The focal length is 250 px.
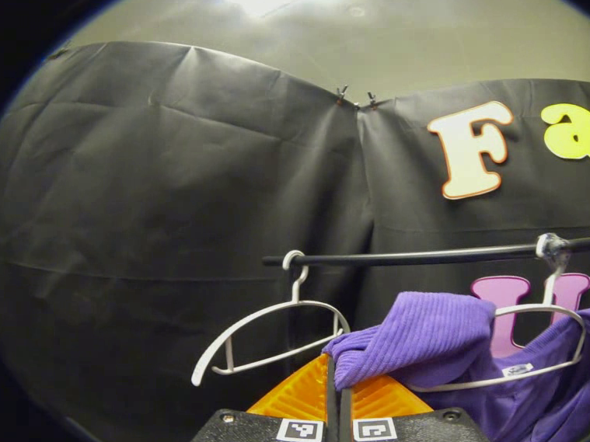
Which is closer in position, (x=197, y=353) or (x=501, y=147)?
(x=197, y=353)

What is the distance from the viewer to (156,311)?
0.346 m

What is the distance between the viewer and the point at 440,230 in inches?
23.68

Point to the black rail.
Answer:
(434,255)

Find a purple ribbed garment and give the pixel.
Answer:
[434, 334]

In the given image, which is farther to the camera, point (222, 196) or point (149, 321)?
point (222, 196)

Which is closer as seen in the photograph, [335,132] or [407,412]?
[407,412]

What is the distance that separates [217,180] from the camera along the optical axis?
0.478 m

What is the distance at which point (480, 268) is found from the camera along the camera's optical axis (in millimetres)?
492

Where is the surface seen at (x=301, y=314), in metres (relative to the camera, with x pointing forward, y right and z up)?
(0.549, 0.010, -0.248)

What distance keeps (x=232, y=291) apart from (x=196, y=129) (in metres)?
0.383

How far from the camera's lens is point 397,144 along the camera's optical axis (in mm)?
778

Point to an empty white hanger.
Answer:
[269, 330]

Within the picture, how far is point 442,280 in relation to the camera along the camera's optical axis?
1.849 feet

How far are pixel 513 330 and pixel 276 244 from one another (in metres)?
0.631

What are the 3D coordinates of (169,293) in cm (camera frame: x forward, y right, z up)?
(36.7, -21.8, -13.0)

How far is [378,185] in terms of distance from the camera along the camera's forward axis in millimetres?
791

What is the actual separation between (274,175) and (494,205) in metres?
0.567

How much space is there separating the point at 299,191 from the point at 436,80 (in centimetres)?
83.2

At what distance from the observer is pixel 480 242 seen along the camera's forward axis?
1.652 feet
